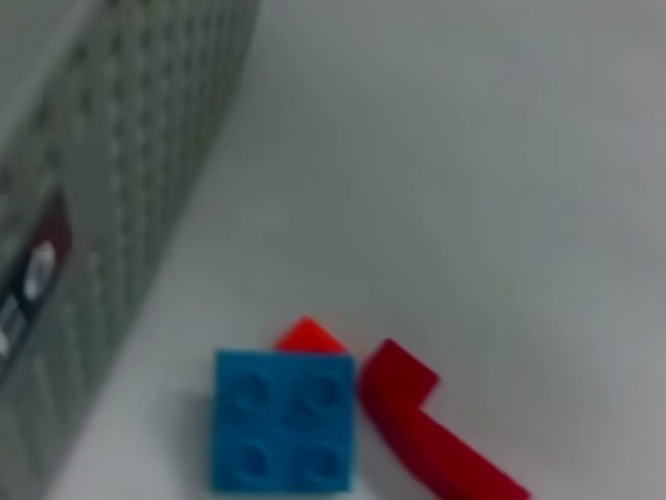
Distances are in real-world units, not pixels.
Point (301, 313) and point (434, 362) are 3 cm apart.
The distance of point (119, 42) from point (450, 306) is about 14 cm.
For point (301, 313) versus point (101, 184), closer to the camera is point (101, 184).
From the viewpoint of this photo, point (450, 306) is 27 cm away.
